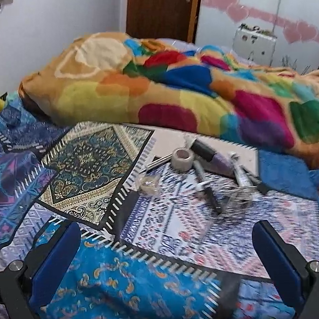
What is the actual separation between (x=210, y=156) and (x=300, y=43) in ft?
7.220

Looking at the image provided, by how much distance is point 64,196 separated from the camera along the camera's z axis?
30.3 centimetres

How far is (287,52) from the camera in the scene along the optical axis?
1658 mm

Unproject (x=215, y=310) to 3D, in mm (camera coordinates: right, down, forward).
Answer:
(65, 180, 193)

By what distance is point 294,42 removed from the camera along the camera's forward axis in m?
1.562

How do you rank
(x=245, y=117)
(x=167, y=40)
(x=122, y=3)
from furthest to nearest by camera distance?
1. (x=122, y=3)
2. (x=167, y=40)
3. (x=245, y=117)

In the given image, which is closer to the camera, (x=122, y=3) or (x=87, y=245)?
(x=87, y=245)

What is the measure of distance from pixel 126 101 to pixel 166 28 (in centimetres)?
243.1

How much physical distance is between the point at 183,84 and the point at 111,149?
278 millimetres

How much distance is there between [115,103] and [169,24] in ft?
7.964

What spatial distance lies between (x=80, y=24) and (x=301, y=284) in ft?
7.120

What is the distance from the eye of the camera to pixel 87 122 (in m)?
0.459

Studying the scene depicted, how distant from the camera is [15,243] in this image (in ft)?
0.745

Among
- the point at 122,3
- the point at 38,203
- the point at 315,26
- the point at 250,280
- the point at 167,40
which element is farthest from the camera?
the point at 122,3

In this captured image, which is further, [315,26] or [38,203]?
[315,26]

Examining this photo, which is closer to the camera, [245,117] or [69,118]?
[245,117]

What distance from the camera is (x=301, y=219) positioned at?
0.930ft

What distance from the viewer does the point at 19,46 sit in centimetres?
97.3

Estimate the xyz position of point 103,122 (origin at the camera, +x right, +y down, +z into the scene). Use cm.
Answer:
(-13.5, -9.0, 48.4)

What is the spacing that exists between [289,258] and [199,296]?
17.7 cm

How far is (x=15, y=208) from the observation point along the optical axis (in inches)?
10.77

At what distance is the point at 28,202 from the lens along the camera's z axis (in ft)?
0.932

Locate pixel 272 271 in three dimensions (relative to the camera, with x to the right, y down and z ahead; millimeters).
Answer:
(58, 57, 83)
